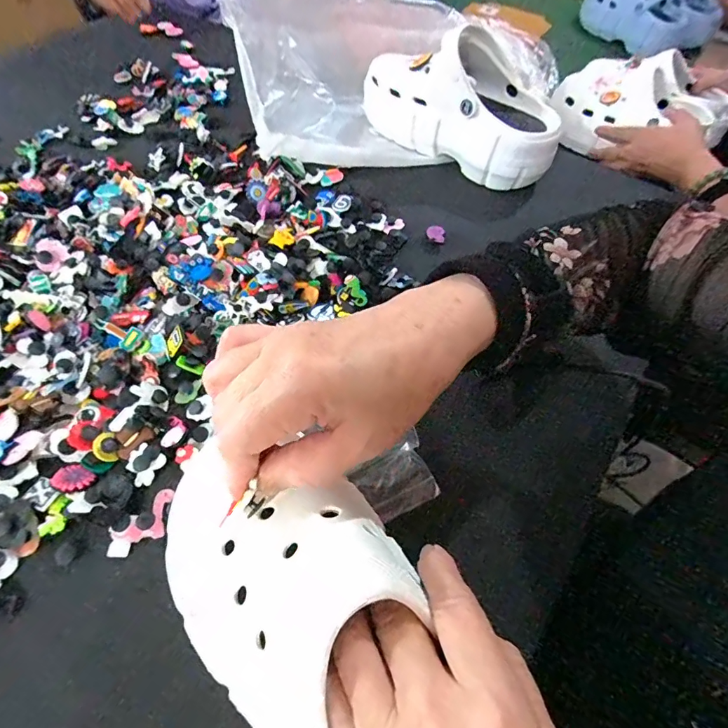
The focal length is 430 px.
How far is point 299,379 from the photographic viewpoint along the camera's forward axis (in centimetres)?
16.6

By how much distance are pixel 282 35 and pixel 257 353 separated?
570mm

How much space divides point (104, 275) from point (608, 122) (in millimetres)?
772

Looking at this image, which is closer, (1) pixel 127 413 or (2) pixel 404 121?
(1) pixel 127 413

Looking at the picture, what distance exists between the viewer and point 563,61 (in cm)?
117.8

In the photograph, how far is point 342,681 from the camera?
0.16 metres

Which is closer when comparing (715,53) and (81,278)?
(81,278)

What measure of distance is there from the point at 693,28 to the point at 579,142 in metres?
0.62

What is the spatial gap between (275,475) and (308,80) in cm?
57.0

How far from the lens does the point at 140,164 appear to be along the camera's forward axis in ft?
1.66

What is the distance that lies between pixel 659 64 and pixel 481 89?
392mm

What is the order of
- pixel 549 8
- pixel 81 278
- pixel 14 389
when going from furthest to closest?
pixel 549 8
pixel 81 278
pixel 14 389

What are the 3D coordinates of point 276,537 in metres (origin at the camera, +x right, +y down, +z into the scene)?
(-0.041, 0.082, 0.201)

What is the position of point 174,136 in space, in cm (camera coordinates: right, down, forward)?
(-24.1, -29.1, 54.4)

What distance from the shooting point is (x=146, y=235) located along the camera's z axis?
42.3 centimetres

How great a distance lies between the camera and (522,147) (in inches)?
17.80

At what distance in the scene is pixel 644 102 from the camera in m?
0.69

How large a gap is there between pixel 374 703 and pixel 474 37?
579 mm

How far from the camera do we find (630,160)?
662 mm

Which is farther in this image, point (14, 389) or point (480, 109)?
point (480, 109)

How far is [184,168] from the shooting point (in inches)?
19.71

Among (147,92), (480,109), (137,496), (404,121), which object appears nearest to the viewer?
(137,496)

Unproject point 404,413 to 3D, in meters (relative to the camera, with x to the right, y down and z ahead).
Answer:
(0.018, 0.022, 0.188)
